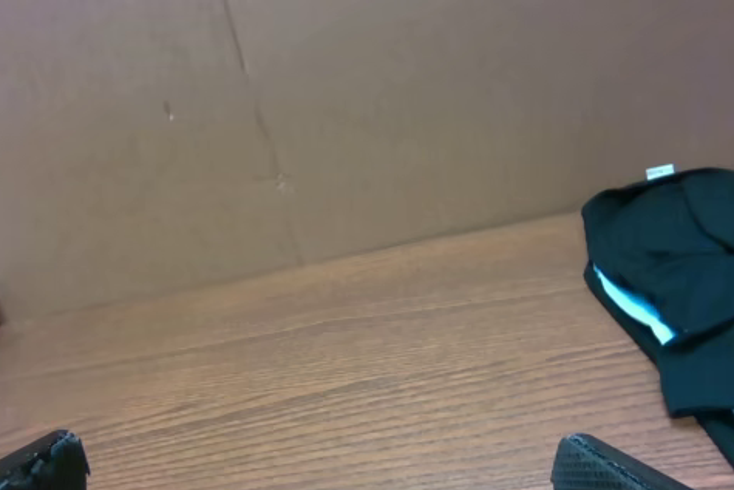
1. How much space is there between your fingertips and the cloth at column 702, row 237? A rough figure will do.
44 cm
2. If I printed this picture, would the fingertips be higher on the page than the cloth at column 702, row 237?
no
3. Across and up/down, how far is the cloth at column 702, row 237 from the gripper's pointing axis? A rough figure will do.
right 31 cm, down 7 cm
